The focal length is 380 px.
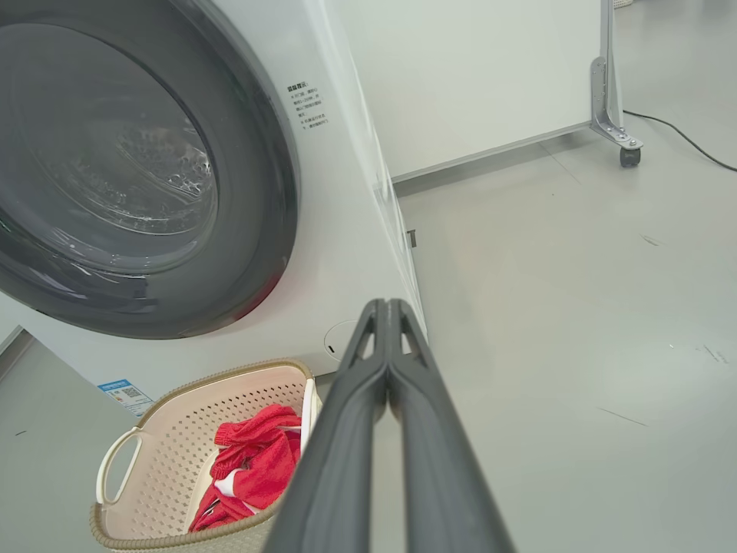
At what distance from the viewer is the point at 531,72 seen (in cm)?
86.9

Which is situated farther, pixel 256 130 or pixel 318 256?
pixel 318 256

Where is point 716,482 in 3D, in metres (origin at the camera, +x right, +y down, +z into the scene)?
(0.363, 0.216, 0.372)

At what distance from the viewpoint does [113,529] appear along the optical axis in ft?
1.352

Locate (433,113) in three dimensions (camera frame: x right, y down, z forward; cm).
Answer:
(16.1, -40.7, 93.3)

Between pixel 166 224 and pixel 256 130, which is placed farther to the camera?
pixel 166 224

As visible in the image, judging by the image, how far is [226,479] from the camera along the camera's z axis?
1.420 ft

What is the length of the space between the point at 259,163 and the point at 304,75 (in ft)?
0.304

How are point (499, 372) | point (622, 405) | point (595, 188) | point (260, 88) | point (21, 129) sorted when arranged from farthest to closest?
point (595, 188), point (499, 372), point (622, 405), point (21, 129), point (260, 88)

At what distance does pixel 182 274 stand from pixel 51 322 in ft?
0.802

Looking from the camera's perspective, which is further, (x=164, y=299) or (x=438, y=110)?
(x=438, y=110)

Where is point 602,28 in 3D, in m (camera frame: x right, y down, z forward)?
(0.519, -0.552, 0.805)

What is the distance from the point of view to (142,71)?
13.74 inches

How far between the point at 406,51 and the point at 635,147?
55.6cm

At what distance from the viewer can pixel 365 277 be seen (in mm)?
502

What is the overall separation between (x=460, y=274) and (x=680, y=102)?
87.8 centimetres

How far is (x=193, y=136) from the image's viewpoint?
1.338 ft

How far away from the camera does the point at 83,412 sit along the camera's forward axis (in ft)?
2.608

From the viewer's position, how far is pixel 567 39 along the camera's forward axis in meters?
0.823

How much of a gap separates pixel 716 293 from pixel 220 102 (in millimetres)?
709

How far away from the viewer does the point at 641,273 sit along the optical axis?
619 millimetres

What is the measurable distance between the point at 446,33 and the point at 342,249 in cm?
64.2

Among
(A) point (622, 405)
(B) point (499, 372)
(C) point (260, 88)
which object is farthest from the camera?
(B) point (499, 372)
